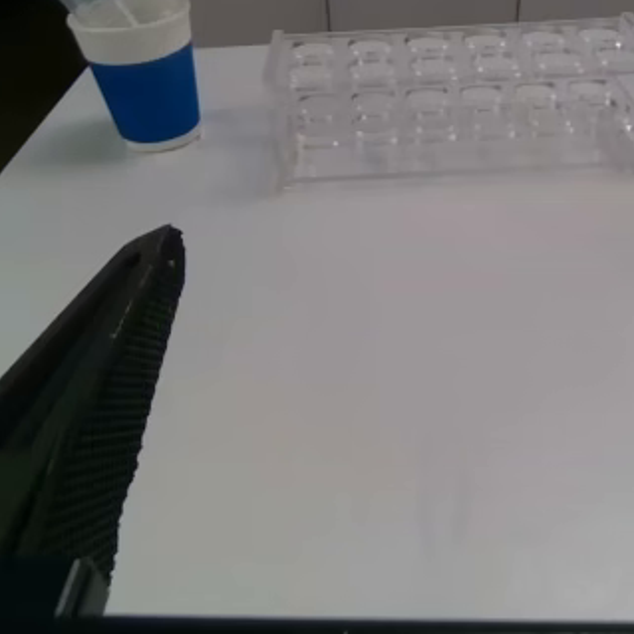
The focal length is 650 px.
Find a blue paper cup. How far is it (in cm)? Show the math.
Location: (138, 56)
Edges: (103, 89), (191, 54)
Span in the image = sqrt((191 - 103)^2 + (89 - 54)^2) = 95 px
True span: about 6.3 cm
Distance from the camera = focal length * true span / span in the image = 650 * 6.3 / 95 = 43.1 cm
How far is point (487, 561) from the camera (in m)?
0.225
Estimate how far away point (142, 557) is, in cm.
23.3
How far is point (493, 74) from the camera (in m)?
0.377
